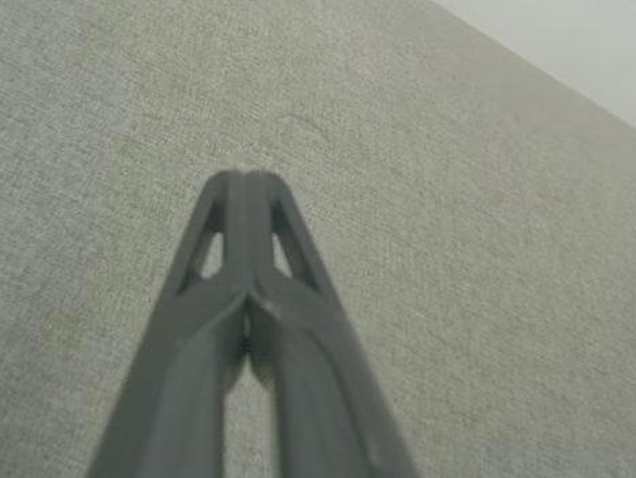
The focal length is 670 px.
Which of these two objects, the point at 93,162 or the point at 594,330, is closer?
the point at 93,162

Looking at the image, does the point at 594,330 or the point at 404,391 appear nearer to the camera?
the point at 404,391

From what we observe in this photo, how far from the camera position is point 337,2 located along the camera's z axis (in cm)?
34.4

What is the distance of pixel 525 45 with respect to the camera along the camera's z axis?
70.7cm

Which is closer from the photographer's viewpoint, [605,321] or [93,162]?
[93,162]

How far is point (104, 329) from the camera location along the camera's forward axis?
0.169 m

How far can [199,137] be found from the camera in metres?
0.220

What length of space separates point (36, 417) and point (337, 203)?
128 millimetres

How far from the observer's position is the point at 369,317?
0.223 metres

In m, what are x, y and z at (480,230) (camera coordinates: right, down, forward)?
(0.066, -0.004, 0.285)

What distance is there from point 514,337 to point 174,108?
15.0cm

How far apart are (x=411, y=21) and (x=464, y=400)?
0.247m

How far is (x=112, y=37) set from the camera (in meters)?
0.223

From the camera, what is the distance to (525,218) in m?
0.315

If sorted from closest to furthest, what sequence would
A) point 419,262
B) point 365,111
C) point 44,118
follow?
point 44,118 → point 419,262 → point 365,111

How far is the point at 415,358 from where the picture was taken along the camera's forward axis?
22.5 centimetres

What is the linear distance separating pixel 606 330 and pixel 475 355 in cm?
8.5

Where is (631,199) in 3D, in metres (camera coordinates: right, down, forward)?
(0.177, -0.024, 0.403)

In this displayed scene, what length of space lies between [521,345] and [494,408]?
3.4 centimetres

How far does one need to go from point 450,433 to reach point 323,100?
13.4cm

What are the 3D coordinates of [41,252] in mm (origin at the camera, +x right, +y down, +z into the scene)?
(-72, 4, 169)

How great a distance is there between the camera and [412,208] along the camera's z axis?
26.6 cm

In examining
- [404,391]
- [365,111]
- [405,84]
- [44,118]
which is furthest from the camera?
[405,84]
